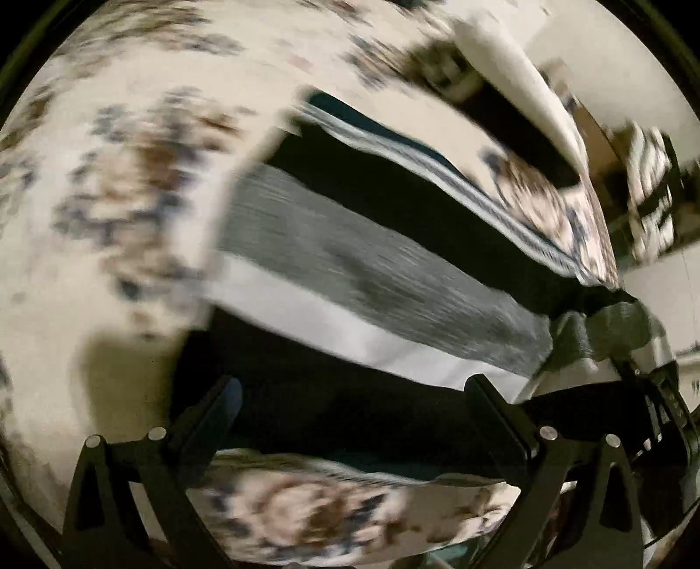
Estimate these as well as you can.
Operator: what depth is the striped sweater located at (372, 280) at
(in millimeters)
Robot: 187
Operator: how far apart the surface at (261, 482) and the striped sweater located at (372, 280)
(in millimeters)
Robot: 189
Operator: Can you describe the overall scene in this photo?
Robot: A piece of fabric with broad bands of colour lies across a pale, flower-patterned cover, and part of it is bunched up at the right. Two dark gripper fingers reach in from the bottom edge. Other items sit in the background at the upper right, and the picture is somewhat blurry.
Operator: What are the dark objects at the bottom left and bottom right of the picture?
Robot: Gripper fingers
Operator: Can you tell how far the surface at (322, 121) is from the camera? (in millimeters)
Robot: 201
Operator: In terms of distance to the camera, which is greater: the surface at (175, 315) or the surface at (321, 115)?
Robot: surface at (321, 115)
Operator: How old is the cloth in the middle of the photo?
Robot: Can't tell from the photo.
